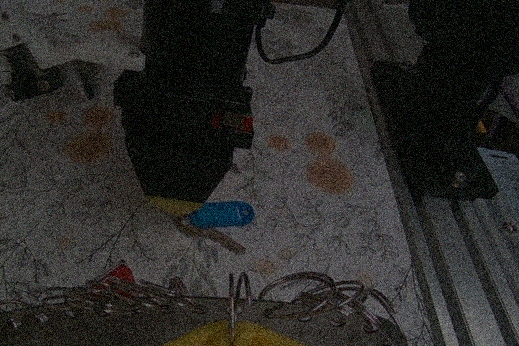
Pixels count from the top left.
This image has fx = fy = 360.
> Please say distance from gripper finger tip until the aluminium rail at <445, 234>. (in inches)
Around 9.5 inches, I'd say.
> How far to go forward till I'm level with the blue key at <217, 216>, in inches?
Still 6.3 inches.
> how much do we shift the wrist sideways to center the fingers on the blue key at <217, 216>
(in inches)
It's 0.3 inches to the left.
